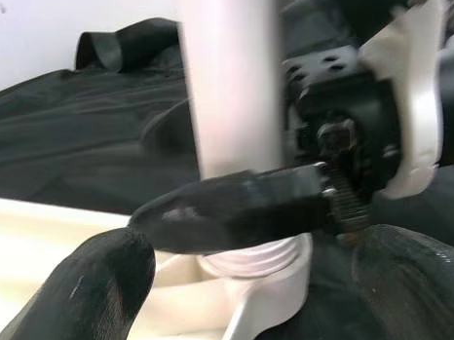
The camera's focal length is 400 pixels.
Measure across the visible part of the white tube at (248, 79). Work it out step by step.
Actual size ≈ 3.2 cm
Edge pixels: (188, 84), (281, 77)
Apparent size = √((281 - 188)² + (84 - 77)²) = 93 px
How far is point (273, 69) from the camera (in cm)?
13.2
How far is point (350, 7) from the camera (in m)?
0.117
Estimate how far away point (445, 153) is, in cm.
14.7
